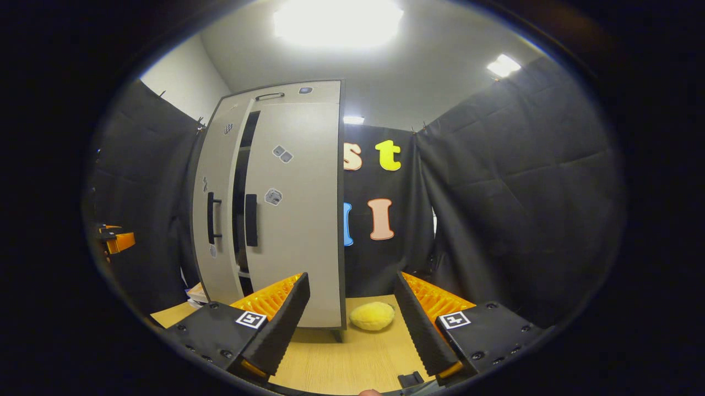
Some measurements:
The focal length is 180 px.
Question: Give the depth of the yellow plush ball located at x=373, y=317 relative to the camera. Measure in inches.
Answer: 20.6 inches

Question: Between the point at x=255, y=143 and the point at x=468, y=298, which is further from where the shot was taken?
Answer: the point at x=468, y=298

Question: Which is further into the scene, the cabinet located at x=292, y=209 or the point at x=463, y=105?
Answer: the point at x=463, y=105

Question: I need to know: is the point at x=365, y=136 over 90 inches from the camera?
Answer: no

